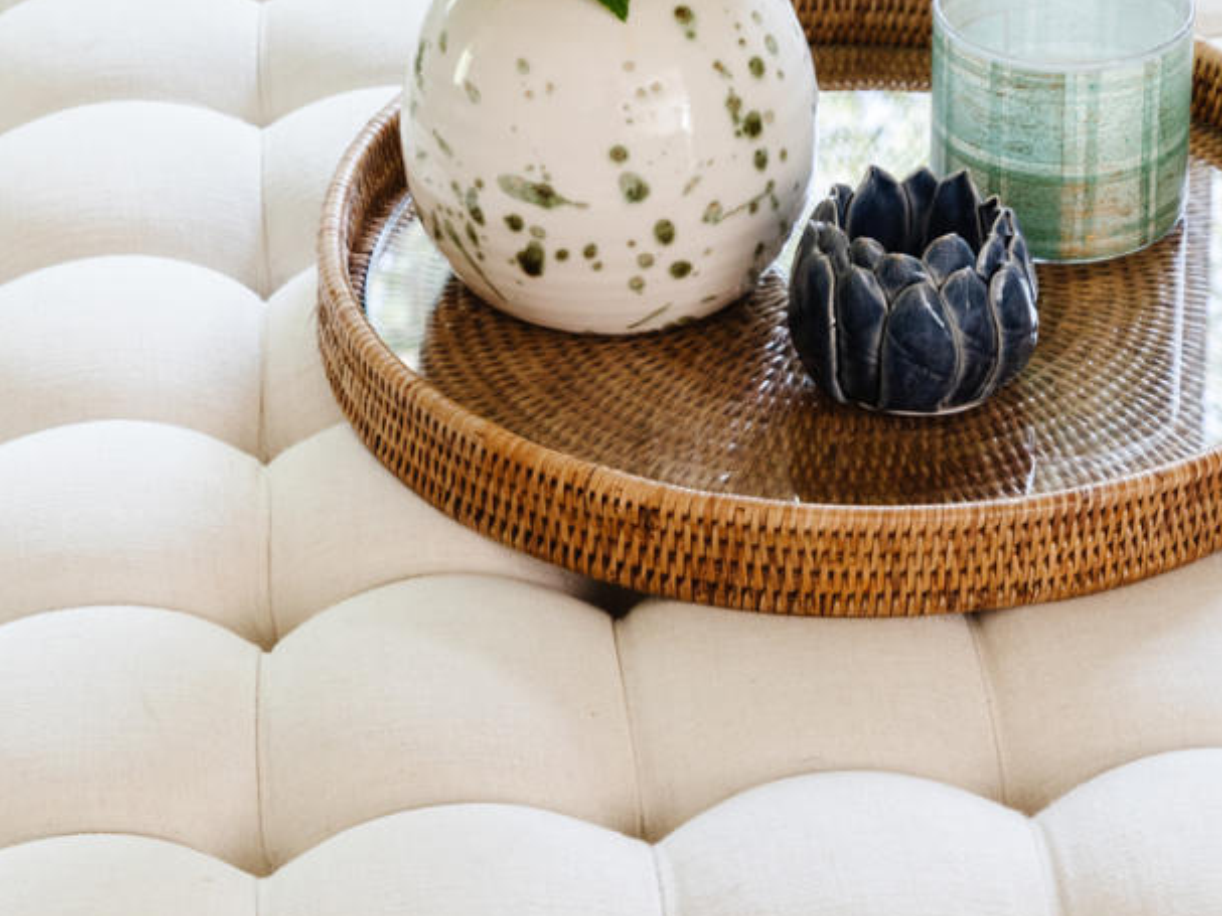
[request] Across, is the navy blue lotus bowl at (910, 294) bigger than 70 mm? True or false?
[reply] True
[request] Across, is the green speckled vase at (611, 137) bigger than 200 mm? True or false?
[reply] False
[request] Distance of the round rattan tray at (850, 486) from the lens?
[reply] About 164.2 cm from the camera.
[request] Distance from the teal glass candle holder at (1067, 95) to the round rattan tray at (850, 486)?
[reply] Approximately 20.8 cm.
